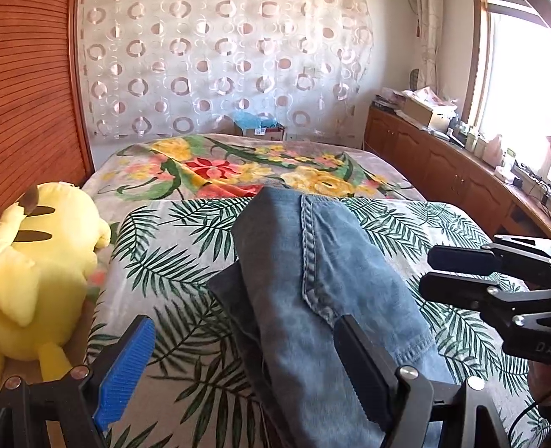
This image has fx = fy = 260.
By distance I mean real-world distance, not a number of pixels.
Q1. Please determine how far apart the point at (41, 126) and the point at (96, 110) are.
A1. approx. 124.0 cm

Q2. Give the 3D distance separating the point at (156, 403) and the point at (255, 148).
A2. approx. 120.5 cm

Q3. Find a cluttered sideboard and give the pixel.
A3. (458, 166)

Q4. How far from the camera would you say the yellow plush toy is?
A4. approx. 25.7 cm

